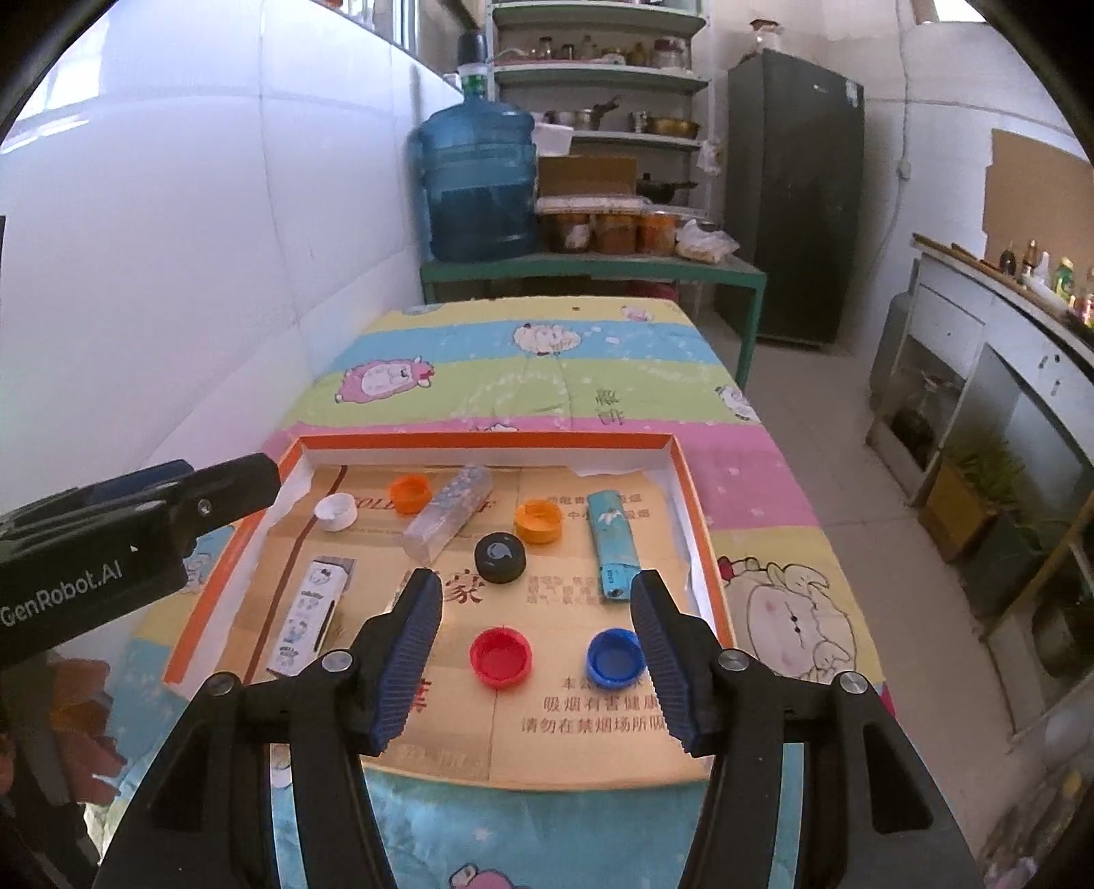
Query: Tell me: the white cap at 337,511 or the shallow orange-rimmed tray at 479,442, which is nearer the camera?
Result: The white cap.
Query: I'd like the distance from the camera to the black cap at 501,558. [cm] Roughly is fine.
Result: 23 cm.
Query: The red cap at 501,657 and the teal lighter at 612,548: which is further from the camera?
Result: The teal lighter.
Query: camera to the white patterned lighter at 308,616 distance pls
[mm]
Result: 203 mm.
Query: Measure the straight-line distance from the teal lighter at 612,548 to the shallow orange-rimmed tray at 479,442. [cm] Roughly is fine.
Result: 13 cm.
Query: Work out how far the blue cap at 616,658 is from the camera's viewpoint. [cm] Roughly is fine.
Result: 19 cm.
